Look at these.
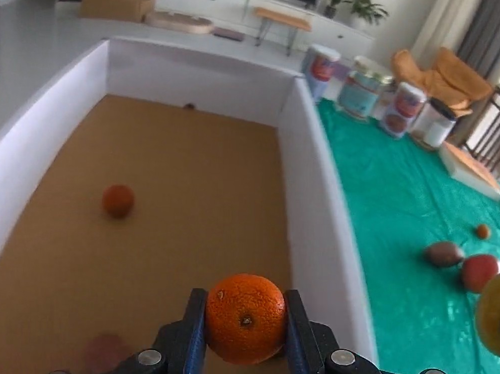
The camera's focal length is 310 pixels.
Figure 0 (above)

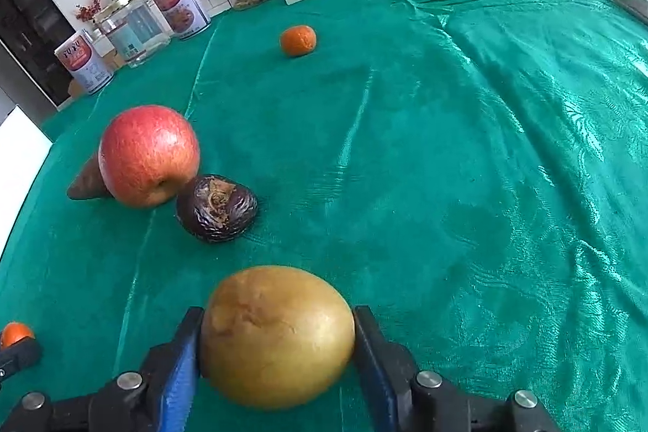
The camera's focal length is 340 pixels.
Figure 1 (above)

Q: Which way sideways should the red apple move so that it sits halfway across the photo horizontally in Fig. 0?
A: left
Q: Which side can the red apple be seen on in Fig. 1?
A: left
